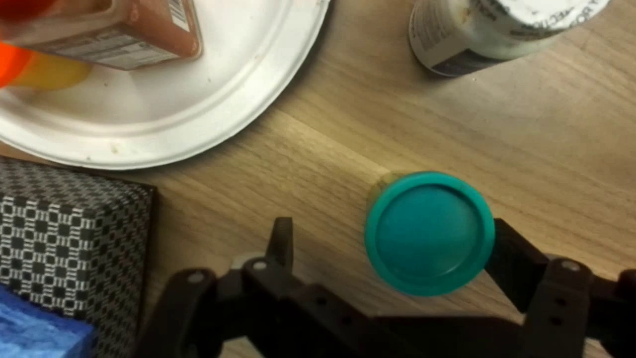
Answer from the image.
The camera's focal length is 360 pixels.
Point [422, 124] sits 19.0 cm from the camera.
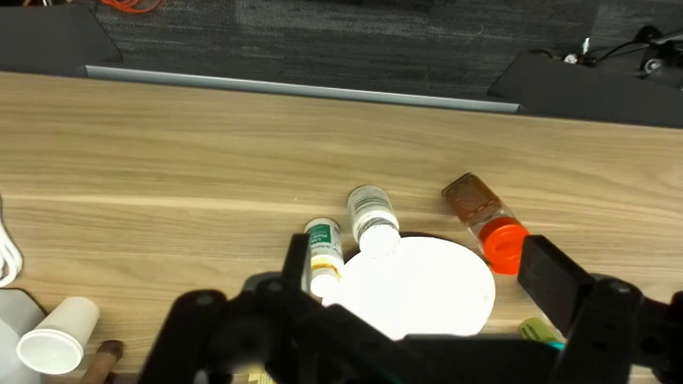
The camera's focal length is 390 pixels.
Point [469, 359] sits 8.9 cm from the camera.
